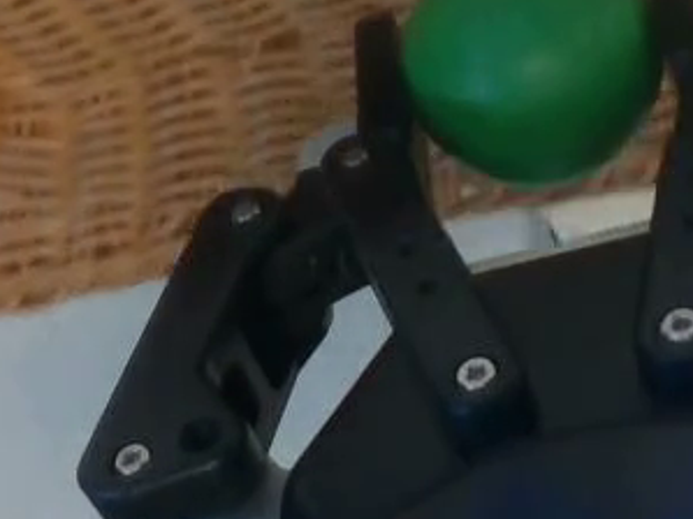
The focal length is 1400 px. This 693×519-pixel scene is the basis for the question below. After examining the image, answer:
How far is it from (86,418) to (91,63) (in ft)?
0.603

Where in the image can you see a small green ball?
(527, 56)

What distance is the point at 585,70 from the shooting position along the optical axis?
19.0 centimetres

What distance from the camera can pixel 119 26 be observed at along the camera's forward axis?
0.365 metres

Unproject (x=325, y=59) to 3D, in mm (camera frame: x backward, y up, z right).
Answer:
(-361, 52, -5)

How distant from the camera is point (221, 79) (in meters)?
0.370

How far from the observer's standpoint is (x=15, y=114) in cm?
38.8

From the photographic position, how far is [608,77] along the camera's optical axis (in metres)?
0.191

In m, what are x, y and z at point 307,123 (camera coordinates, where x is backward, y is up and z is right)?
(-0.357, 0.035, -0.010)

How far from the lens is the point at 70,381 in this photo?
19.87 inches

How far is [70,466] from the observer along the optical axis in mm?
544

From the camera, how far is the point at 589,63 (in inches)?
7.49
